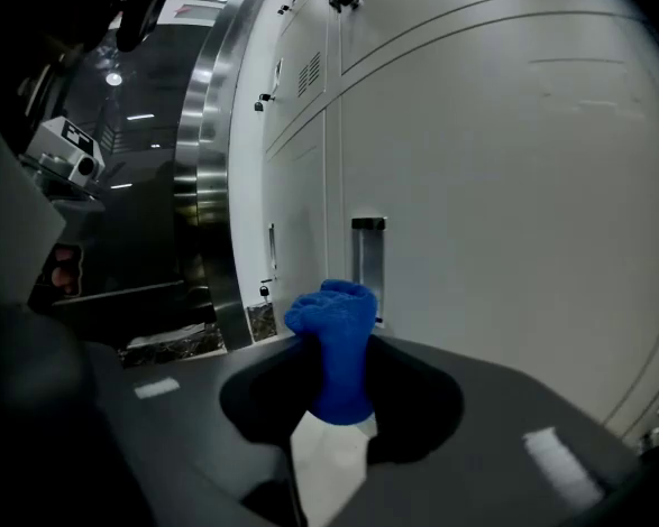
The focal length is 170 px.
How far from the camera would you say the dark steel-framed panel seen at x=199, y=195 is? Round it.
approximately 33 cm

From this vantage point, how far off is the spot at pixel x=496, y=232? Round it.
approximately 7 cm

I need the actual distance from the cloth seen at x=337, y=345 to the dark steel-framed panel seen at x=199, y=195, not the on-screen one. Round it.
approximately 45 cm

